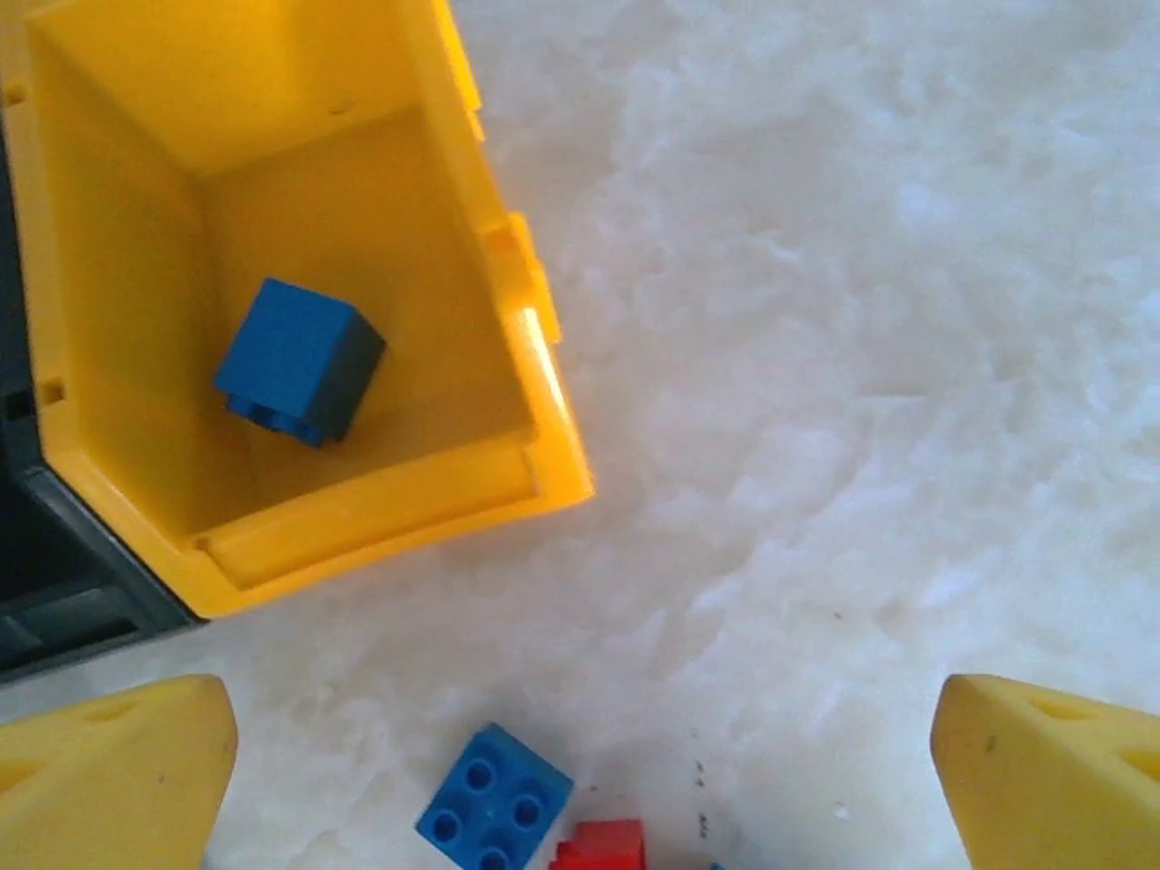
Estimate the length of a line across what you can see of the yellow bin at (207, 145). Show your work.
Physical size ≈ 12.3 cm
Edge pixels: (30, 325), (523, 222)
Size in pixels = √((523 - 30)² + (325 - 222)²) = 504 px
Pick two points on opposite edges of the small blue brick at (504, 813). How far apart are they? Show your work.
Physical size ≈ 3.1 cm
Edge pixels: (449, 776), (542, 838)
Size in pixels = √((542 - 449)² + (838 - 776)²) = 112 px
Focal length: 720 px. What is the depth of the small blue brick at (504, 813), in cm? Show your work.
Distance = focal length · physical size / size in pixels = 720 · 3.1 / 112 = 19.9 cm
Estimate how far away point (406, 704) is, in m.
0.223
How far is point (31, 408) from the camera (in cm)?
16.9
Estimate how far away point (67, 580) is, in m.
0.194
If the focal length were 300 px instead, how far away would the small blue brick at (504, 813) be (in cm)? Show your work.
Distance = focal length · physical size / size in pixels = 300 · 3.1 / 112 = 8.3 cm
